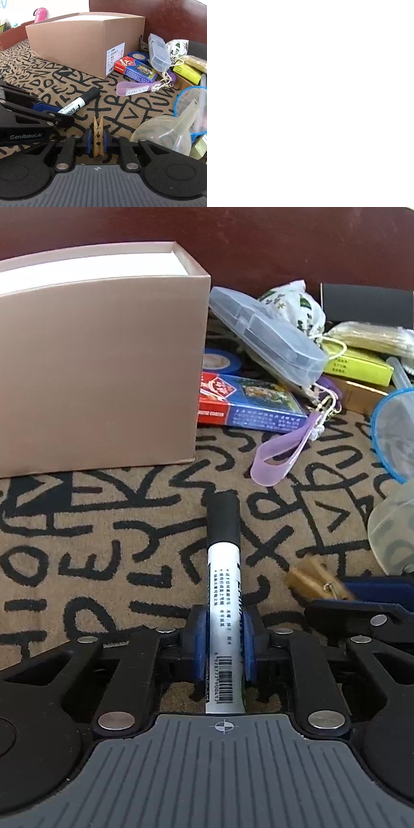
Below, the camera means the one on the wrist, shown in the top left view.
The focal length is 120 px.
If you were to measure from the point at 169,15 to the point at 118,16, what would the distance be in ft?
0.61

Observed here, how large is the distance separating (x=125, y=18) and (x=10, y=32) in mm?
690

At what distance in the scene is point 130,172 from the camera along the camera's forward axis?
0.05m

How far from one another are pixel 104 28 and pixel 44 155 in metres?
0.19

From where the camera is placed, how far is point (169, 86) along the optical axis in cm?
22.7

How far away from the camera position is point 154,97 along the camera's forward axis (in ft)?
0.71

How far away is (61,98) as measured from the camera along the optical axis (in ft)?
0.68

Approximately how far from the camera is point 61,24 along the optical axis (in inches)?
7.66

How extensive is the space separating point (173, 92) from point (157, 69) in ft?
0.21

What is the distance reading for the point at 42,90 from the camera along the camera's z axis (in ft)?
0.74

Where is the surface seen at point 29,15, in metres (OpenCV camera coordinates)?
(-0.517, -0.638, 0.550)

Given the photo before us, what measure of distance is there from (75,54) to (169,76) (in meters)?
0.21

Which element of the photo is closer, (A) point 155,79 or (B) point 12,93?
(B) point 12,93

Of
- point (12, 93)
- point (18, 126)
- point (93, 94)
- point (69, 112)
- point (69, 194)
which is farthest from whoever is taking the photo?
point (93, 94)

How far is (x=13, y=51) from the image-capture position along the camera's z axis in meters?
0.43

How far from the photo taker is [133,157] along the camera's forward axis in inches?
2.55

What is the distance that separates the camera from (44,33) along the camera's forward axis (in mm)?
239

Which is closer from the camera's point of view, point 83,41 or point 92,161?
point 92,161

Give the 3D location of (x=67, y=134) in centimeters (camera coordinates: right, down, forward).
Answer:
(-5.0, 4.4, 15.9)

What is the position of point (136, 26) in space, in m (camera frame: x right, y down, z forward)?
(0.092, -0.210, 0.268)

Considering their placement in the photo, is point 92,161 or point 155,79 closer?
point 92,161

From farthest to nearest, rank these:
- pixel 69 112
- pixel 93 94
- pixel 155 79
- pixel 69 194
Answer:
pixel 155 79 > pixel 93 94 > pixel 69 112 > pixel 69 194

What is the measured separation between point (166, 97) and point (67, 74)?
22.1cm
